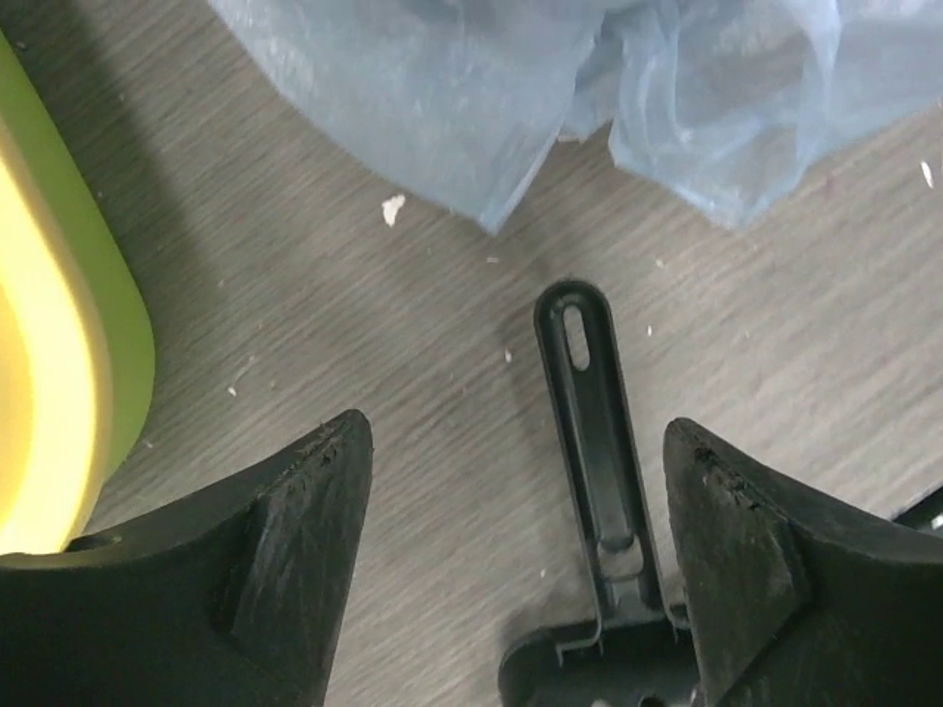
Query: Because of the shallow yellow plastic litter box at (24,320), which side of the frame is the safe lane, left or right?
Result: right
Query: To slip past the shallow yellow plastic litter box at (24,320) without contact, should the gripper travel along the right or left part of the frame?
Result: right
